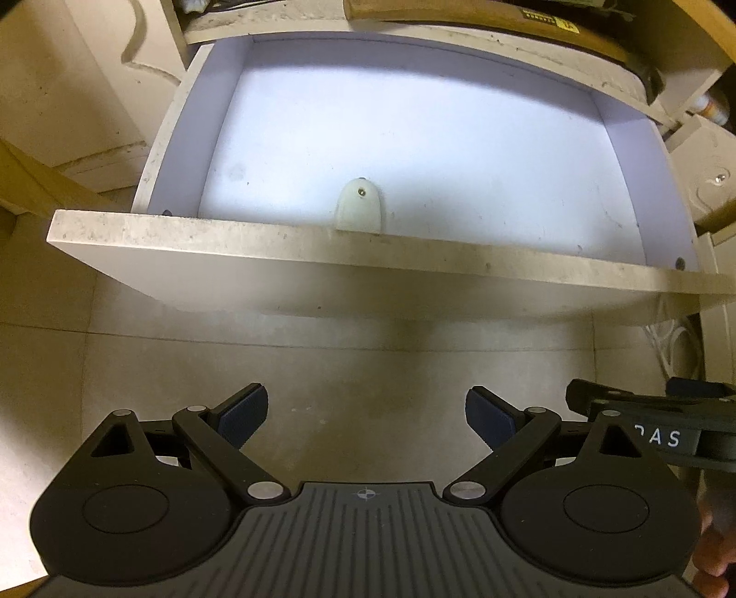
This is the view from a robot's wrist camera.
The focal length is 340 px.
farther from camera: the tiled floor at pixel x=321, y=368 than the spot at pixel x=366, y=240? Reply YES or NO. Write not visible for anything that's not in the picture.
YES
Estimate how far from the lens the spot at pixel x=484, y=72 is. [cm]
28 centimeters
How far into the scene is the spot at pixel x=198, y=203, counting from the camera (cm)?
23 centimeters
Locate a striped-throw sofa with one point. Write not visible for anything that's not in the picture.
not visible
